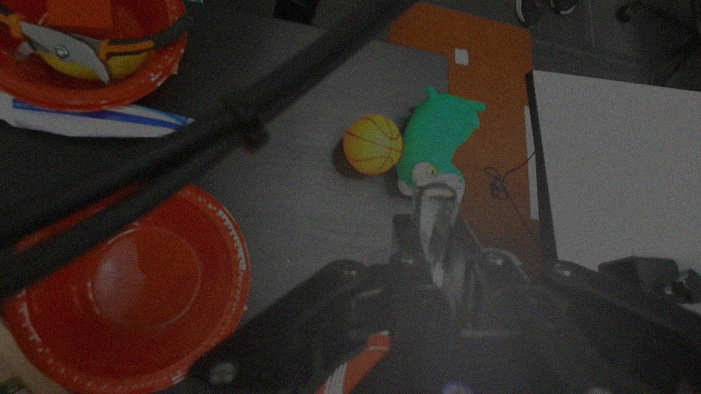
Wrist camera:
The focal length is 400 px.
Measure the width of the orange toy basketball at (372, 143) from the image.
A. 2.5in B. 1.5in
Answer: A.
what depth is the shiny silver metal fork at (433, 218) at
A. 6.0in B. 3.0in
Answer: A.
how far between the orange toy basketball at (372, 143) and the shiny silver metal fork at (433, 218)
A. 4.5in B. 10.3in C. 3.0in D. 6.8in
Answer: B.
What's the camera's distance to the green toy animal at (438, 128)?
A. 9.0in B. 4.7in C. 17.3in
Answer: C.
